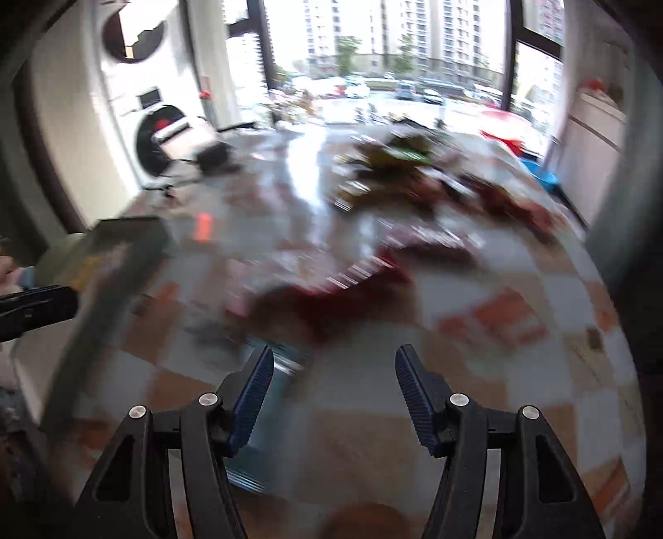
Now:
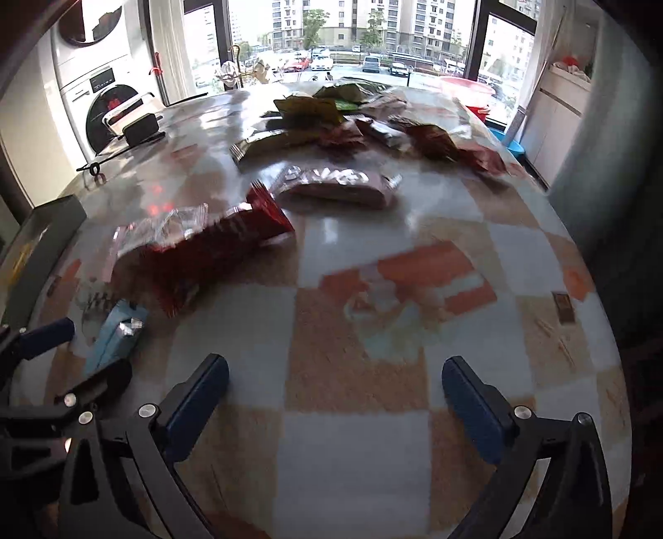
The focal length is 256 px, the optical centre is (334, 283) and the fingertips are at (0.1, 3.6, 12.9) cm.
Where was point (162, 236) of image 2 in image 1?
[300, 279]
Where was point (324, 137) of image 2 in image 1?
[410, 192]
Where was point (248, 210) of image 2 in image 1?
[389, 267]
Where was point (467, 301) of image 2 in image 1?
[530, 336]
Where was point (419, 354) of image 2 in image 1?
[501, 373]
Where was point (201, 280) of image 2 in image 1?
[342, 320]
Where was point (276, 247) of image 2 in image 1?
[396, 294]
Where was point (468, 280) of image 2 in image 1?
[530, 321]
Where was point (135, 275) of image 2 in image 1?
[270, 310]
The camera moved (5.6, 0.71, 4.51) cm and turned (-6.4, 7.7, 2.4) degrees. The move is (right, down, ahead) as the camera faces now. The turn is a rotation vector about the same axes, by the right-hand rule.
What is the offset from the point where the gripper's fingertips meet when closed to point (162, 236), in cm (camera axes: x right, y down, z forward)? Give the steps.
Match in image 1: (300, 279)
Lens distortion: too large to triangulate
Estimated depth ~ 13.2 cm
Right of the camera ~ -10.8 cm
Down from the camera ~ -2.9 cm
Offset = (right, down, depth) - fingertips = (-10.8, -2.9, 13.2) - (0.1, 3.6, 12.9) = (-10.9, -6.5, 0.3) cm
Between the fingers? no
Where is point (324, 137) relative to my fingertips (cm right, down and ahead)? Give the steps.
Match in image 1: (410, 192)
Lens distortion: too large to triangulate
Estimated depth ~ 22.2 cm
Right of the camera ~ -1.0 cm
Down from the camera ~ -14.3 cm
Offset = (right, down, depth) - fingertips = (-1.0, -14.3, 22.2) - (0.1, 3.6, 12.9) = (-1.1, -17.9, 9.3) cm
Between the fingers? no
